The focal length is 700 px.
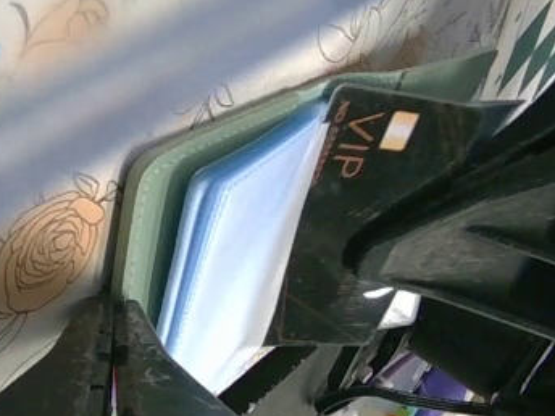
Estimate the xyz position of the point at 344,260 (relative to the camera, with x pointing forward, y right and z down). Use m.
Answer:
(0.220, 0.019, 0.016)

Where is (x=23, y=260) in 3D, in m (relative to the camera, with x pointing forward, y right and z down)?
(0.116, -0.044, 0.009)

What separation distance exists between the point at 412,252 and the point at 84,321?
0.12 meters

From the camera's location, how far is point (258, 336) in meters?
0.22

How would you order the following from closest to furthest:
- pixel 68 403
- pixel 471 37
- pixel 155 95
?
1. pixel 68 403
2. pixel 155 95
3. pixel 471 37

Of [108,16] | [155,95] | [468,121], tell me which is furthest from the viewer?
[468,121]

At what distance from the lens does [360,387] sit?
16.82 inches

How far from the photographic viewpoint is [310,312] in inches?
8.92

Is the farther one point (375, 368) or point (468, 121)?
point (375, 368)

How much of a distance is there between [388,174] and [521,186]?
3.8 cm

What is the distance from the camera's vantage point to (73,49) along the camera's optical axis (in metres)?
0.10

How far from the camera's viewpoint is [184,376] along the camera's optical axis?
3.81 inches

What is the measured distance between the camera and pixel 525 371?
414mm

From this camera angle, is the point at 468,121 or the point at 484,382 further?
the point at 484,382

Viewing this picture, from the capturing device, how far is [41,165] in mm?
107

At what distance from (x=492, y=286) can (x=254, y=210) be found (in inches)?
4.02

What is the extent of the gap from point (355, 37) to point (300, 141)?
0.03m

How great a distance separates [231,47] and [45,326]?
0.219 ft

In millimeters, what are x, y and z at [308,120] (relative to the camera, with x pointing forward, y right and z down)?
(179, 7, -22)

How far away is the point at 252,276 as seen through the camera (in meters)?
0.19

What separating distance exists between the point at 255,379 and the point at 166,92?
0.20 m

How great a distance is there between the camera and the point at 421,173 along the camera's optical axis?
21.8 centimetres

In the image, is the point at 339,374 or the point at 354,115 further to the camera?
the point at 339,374
